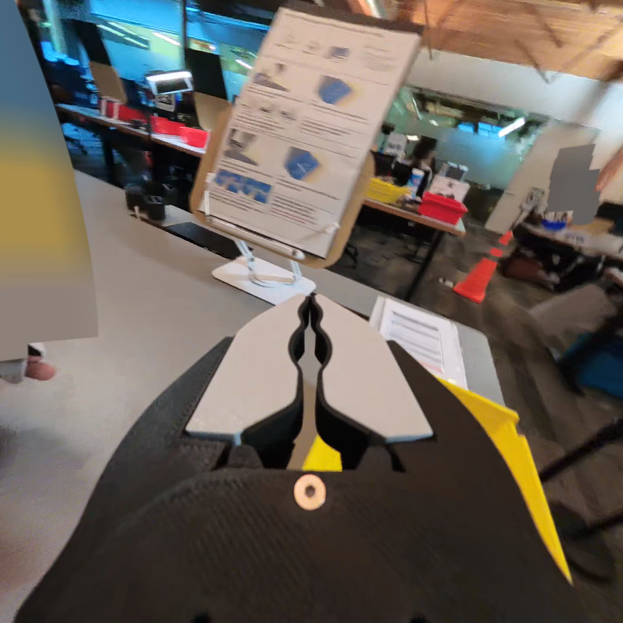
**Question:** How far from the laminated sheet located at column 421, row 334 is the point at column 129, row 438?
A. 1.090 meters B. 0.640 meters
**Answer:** B

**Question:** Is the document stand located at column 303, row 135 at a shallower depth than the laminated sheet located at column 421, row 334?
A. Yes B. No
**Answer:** A

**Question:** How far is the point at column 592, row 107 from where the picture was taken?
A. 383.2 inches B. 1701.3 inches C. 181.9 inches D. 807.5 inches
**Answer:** C

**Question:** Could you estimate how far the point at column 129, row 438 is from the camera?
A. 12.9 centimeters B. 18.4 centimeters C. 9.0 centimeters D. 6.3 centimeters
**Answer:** D

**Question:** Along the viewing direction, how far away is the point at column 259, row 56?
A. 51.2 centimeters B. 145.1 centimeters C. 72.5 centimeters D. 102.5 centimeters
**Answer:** A

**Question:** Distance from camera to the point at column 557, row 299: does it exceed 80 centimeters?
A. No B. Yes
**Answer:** B

